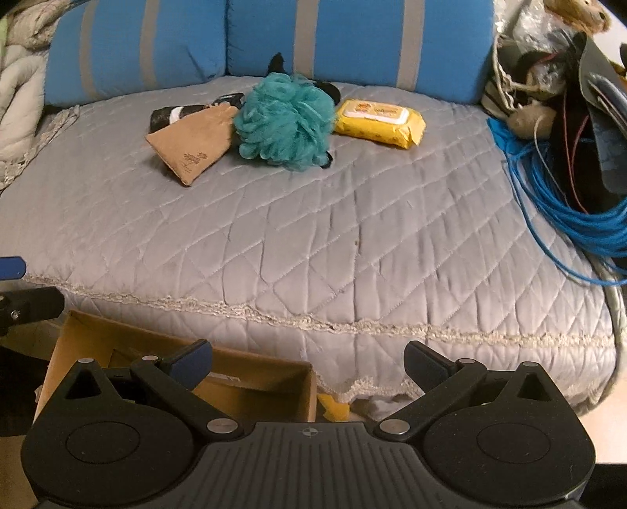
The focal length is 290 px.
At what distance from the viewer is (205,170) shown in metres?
0.363

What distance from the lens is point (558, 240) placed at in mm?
305

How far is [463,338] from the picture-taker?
0.253m

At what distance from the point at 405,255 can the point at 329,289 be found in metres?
0.087

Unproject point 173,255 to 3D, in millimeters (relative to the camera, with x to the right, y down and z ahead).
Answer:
(-144, -17, 287)

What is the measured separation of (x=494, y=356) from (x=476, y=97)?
0.556 metres

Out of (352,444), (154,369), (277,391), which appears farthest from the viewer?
(277,391)

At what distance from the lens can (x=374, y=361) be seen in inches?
10.35

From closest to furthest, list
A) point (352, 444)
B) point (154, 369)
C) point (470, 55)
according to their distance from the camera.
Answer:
point (352, 444)
point (154, 369)
point (470, 55)

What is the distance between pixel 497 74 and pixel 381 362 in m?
0.592

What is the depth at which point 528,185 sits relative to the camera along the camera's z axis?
365mm

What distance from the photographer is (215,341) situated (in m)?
0.267

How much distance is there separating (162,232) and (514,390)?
0.337m

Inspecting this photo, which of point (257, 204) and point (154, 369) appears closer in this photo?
point (154, 369)

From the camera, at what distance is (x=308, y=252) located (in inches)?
11.37

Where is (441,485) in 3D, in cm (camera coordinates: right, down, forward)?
(2.3, 3.7, 3.7)

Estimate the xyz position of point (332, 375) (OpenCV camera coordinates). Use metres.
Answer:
(0.022, 0.101, 0.272)

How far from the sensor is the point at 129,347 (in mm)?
257

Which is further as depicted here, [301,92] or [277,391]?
[301,92]

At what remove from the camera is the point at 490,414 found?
54 millimetres

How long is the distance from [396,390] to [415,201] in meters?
0.215

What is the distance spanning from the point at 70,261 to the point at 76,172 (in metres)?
0.224

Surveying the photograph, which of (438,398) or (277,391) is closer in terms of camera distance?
(438,398)
